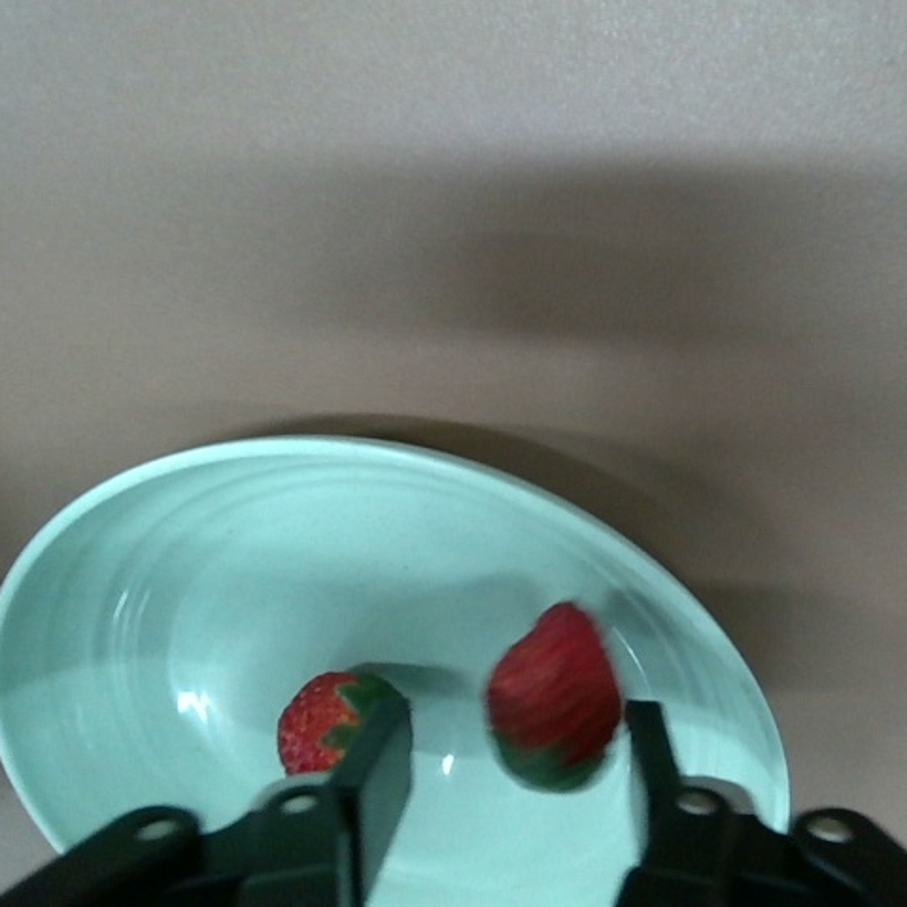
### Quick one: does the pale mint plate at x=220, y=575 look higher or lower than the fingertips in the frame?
Higher

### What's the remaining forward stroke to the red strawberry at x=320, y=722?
15 mm

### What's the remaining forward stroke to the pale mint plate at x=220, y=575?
24 mm

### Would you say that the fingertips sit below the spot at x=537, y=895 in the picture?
No

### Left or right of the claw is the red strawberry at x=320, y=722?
Left

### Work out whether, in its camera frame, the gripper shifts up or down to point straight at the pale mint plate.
Up

